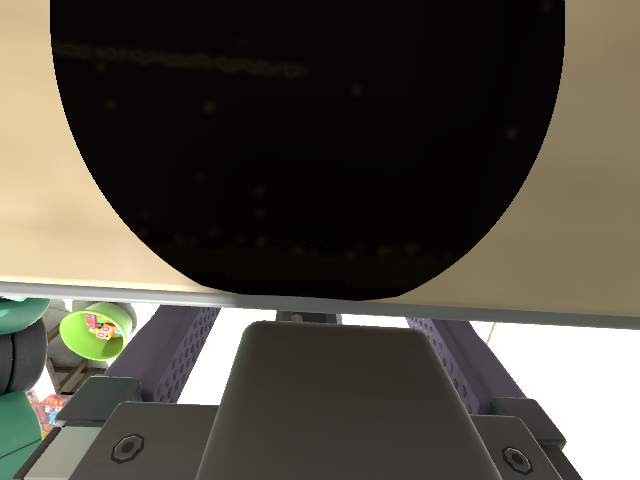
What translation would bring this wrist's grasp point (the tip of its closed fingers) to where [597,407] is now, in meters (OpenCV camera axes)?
(0.990, 0.588, 0.886)

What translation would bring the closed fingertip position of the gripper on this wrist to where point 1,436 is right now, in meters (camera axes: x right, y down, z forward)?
(-0.236, 0.139, 0.053)

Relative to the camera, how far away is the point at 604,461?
3.344 feet

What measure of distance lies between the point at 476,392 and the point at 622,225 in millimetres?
78

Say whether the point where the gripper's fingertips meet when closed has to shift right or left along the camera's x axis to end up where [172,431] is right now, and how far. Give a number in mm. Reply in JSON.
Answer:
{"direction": "left", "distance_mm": 24}

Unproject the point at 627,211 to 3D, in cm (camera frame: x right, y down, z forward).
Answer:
(1.8, -0.2, 1.7)

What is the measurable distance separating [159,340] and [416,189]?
0.286ft

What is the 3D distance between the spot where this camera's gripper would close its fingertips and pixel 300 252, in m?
0.14

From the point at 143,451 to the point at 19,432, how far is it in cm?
29.6

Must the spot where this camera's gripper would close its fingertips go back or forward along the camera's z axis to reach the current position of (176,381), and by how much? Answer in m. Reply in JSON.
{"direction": "back", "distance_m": 0.083}

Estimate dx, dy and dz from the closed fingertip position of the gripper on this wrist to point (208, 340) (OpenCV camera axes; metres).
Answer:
(-0.619, 0.552, 1.483)

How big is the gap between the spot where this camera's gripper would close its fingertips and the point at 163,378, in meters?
0.10

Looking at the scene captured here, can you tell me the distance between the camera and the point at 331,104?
0.075 ft

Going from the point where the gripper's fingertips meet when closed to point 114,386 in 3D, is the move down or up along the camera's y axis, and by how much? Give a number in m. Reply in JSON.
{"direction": "down", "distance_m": 0.026}

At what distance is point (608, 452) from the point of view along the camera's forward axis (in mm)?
1008

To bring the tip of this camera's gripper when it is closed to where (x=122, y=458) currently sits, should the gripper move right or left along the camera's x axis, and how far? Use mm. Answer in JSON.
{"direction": "left", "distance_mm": 29}

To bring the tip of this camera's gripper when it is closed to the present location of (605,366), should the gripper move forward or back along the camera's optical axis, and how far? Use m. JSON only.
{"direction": "forward", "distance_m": 0.868}

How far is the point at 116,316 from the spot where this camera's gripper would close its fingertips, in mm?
1701

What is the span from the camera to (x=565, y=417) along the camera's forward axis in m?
1.18

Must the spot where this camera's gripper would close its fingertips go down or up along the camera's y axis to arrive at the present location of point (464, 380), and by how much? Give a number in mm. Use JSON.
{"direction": "down", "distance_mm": 32}
